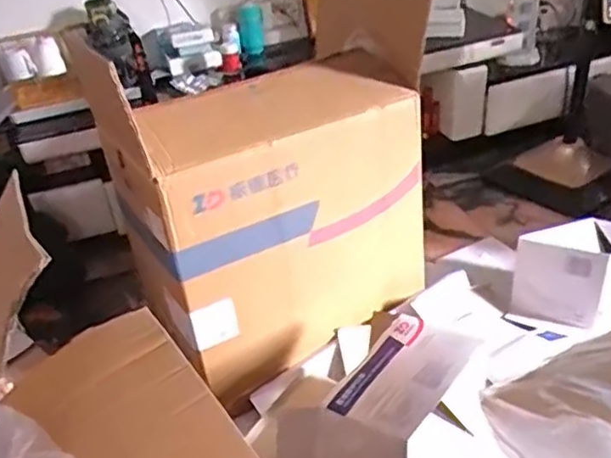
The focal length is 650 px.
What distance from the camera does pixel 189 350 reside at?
1.194m

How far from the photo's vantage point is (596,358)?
2.351 feet

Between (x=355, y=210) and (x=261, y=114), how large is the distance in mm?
258

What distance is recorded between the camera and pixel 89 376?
687 mm

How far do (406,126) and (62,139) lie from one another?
83.6cm

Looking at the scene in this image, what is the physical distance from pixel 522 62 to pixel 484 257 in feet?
2.456

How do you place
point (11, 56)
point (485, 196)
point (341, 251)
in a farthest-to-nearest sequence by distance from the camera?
1. point (485, 196)
2. point (11, 56)
3. point (341, 251)

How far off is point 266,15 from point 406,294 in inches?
42.37

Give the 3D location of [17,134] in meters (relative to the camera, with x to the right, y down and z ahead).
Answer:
(-0.765, -0.251, 1.701)

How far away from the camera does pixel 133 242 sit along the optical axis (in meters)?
1.703

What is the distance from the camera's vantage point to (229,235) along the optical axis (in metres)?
1.130

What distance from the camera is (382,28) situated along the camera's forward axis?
1281 mm

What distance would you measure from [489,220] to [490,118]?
0.437 meters

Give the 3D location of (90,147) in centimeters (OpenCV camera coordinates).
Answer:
(-54.3, -20.7, 162.1)

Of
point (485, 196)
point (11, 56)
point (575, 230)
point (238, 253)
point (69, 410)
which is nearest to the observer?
point (69, 410)

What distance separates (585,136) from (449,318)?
0.884m

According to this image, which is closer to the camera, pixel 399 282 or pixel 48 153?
pixel 399 282

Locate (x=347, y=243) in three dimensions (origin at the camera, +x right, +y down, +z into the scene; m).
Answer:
(0.083, 0.030, 1.285)

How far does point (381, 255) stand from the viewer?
1330 millimetres

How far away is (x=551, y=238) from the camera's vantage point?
139.6cm

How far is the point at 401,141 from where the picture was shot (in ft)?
4.086

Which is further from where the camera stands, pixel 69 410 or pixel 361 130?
pixel 361 130

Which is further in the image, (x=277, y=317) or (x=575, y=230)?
(x=575, y=230)
